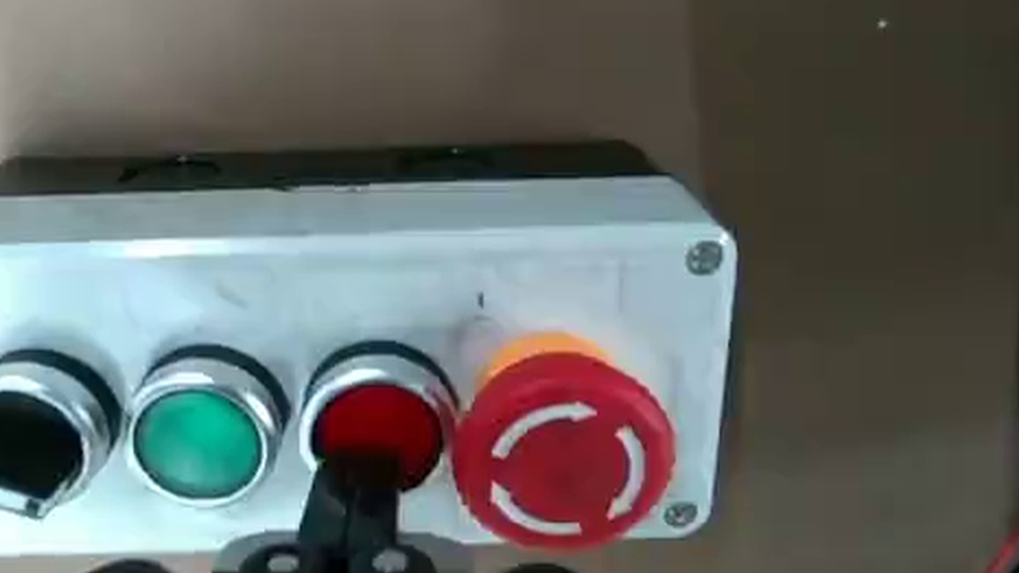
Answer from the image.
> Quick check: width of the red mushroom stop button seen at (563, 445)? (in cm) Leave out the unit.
3.9
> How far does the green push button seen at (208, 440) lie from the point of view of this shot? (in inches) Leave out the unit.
6.2
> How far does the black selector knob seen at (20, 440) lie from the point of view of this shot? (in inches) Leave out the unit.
6.1
